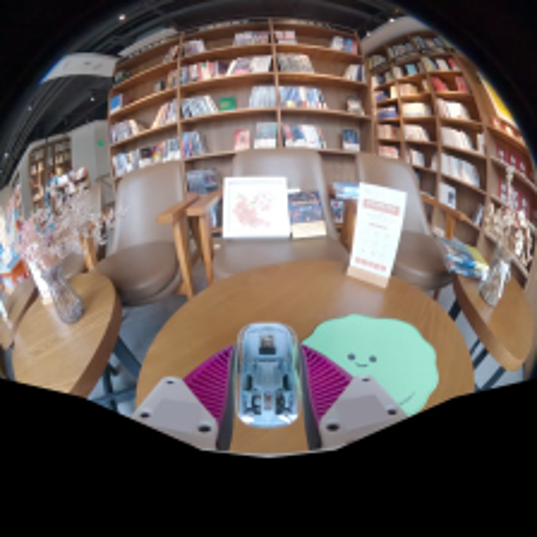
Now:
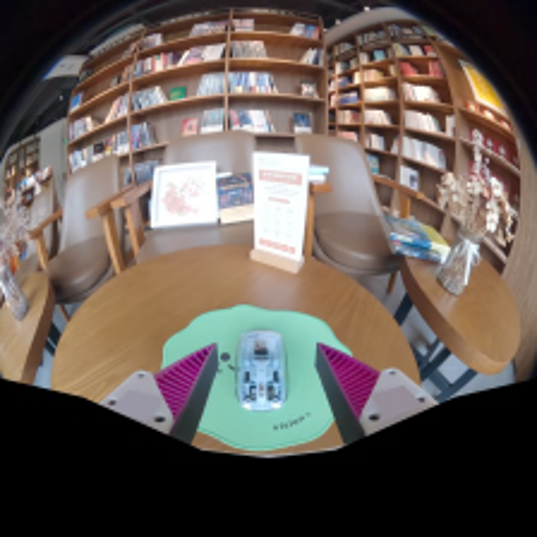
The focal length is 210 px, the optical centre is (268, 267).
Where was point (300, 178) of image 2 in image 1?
[398, 210]
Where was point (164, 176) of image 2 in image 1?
[234, 187]
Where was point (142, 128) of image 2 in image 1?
[194, 136]
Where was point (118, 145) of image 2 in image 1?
[168, 151]
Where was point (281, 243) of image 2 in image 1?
[375, 262]
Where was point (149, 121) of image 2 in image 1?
[200, 129]
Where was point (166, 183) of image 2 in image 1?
[236, 194]
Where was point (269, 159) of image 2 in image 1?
[373, 190]
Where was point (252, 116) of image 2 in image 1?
[305, 131]
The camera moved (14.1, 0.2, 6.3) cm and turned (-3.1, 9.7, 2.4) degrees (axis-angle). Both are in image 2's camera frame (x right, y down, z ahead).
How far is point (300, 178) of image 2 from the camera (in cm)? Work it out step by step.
In image 1: (398, 210)
Lens distortion: too large to triangulate
Depth ≈ 32.4 cm
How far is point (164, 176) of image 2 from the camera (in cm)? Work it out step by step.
In image 1: (234, 187)
Lens distortion: too large to triangulate
Depth ≈ 78.5 cm
